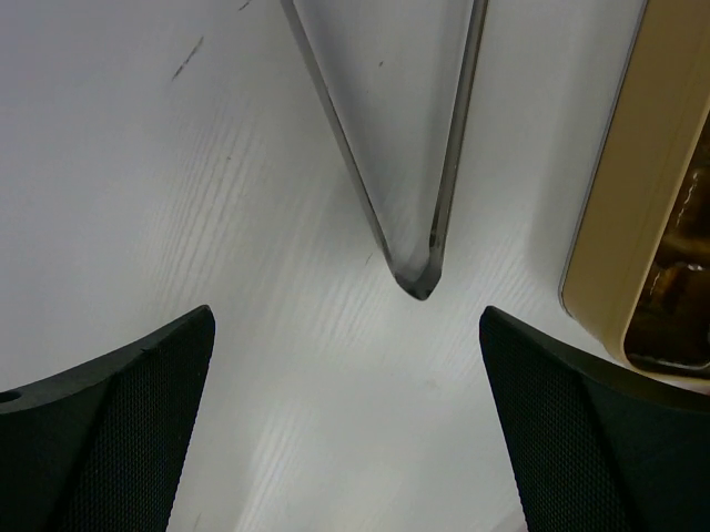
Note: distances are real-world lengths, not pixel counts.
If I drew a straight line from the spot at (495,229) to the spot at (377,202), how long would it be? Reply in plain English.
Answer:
My estimate is 0.061 m.
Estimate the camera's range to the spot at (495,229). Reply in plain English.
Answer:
The camera is 0.221 m from the spot at (495,229).
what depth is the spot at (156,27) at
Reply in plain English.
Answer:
Around 0.193 m.
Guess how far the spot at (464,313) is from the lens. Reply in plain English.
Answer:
Somewhere near 0.236 m.
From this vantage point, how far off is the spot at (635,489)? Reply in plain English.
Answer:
That's 0.071 m.
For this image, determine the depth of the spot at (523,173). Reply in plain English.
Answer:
The depth is 0.211 m.
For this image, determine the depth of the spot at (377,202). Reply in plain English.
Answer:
The spot at (377,202) sits about 0.217 m away.
